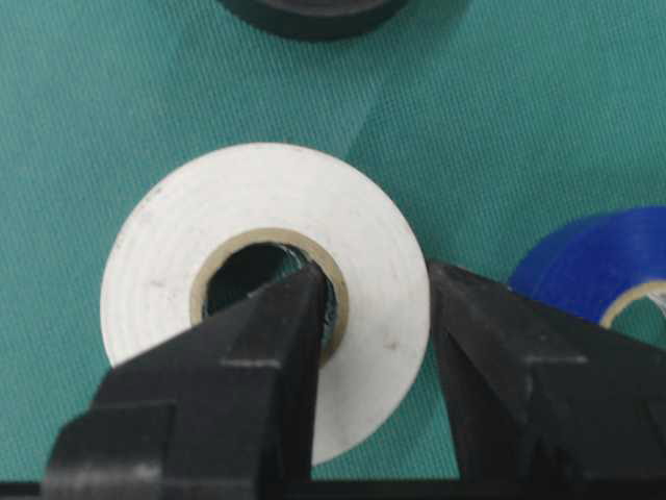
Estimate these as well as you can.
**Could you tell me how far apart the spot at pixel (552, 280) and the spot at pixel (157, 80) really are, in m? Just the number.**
0.111

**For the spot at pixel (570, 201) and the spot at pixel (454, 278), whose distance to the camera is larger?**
spot at pixel (570, 201)

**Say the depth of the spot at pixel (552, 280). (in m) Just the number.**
0.166

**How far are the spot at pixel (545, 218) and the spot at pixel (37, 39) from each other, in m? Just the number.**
0.140

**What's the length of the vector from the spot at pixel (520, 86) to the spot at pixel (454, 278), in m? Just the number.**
0.076

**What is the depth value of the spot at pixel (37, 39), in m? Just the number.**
0.169

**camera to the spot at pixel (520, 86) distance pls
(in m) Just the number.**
0.185

